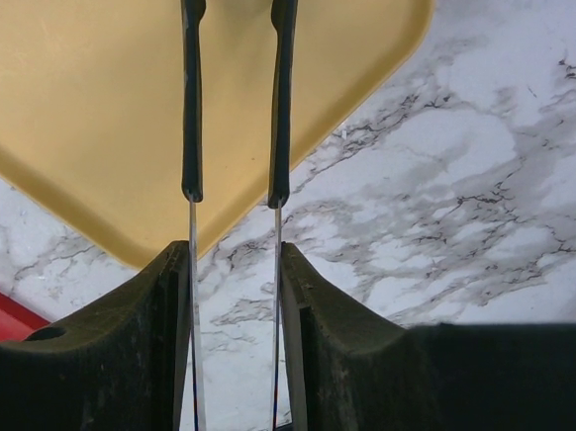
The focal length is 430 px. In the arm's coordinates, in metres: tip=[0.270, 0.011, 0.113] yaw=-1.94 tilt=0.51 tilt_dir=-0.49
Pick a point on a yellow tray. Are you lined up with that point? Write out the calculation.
Yellow tray: at (19, 47)
Where the gripper would land: (230, 167)
Error right in the picture ≈ -0.101 m
Error up in the picture ≈ 0.065 m
Picture right, in the arm's axes = (cos(yaw), sin(yaw)) = (cos(-1.94), sin(-1.94)) = (-0.361, -0.933)
Picture up, in the arm's axes = (-sin(yaw), cos(yaw)) = (0.933, -0.361)
Move = error right · picture right + error up · picture up = -0.101 · (-0.361, -0.933) + 0.065 · (0.933, -0.361) = (0.097, 0.071) m
New position = tip + move = (0.270, 0.011) + (0.097, 0.071) = (0.367, 0.082) m
Length of the move = √(0.097² + 0.071²) = 0.120 m
Lined up (within 0.02 m)? 0.120 ≥ 0.02, so no
